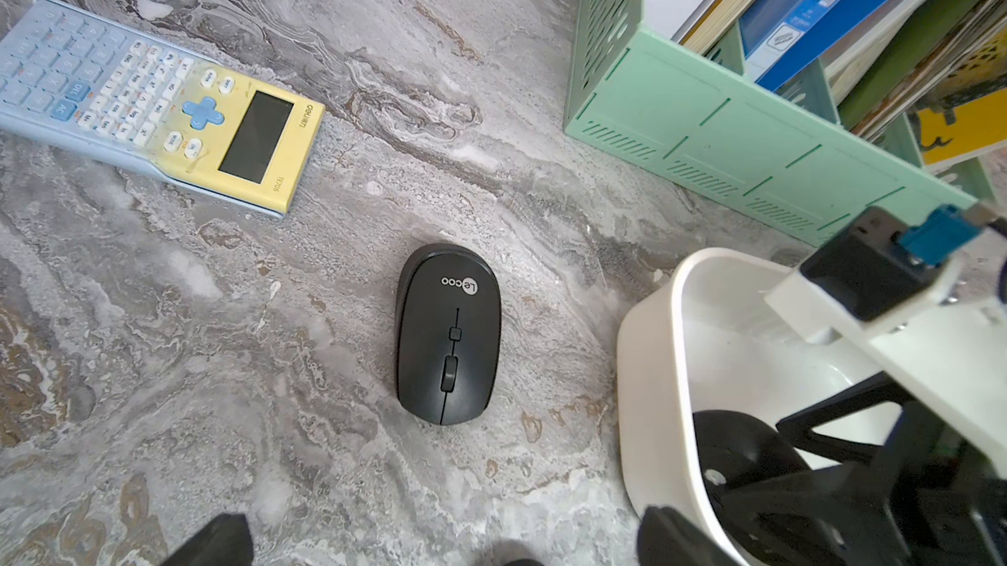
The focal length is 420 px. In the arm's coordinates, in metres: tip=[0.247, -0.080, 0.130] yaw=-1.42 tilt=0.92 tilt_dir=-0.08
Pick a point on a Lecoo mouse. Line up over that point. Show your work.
Lecoo mouse: at (447, 334)
Where the gripper would land: (372, 504)
Gap right in the image: about 0.029 m
Gap up in the image: about 0.075 m
Image right, in the arm's axes = (cos(yaw), sin(yaw)) = (cos(-1.42), sin(-1.42)) = (0.150, -0.989)
Image up, in the arm's axes = (-sin(yaw), cos(yaw)) = (0.989, 0.150)
Move = gap right * image right + gap up * image up = 0.029 * (0.150, -0.989) + 0.075 * (0.989, 0.150) = (0.079, -0.017) m
New position = tip + move = (0.247, -0.080) + (0.079, -0.017) = (0.326, -0.097) m
Distance to move = sqrt(0.079^2 + (-0.017)^2) = 0.081 m
Lined up already (within 0.02 m)? 0.081 >= 0.02, so no
